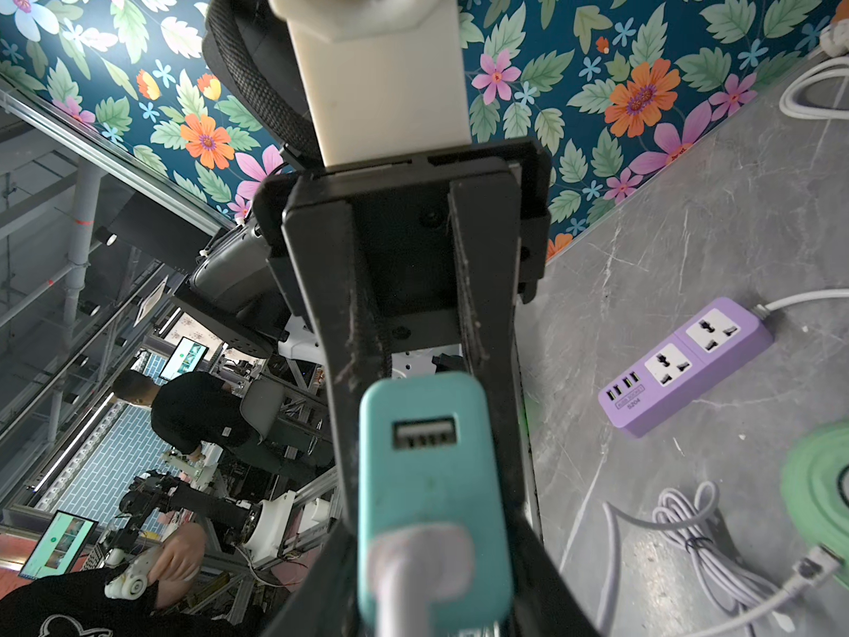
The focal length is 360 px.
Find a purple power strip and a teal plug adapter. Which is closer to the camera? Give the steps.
Purple power strip: at (725, 337), depth ≈ 33.6 cm
Teal plug adapter: at (403, 425), depth ≈ 7.3 cm
Depths: 7.3 < 33.6
Closer: teal plug adapter
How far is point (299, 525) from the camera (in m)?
0.98
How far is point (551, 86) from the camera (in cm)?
54.2
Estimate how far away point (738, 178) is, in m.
0.44
